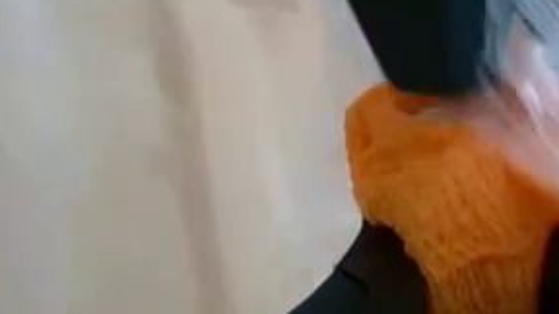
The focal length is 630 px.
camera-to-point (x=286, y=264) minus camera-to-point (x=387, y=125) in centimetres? Around 18.8 cm
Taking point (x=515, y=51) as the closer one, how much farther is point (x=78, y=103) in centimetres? Around 18.7 cm
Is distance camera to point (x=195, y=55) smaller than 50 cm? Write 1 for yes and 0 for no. 1
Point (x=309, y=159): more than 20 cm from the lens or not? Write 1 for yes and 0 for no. 1
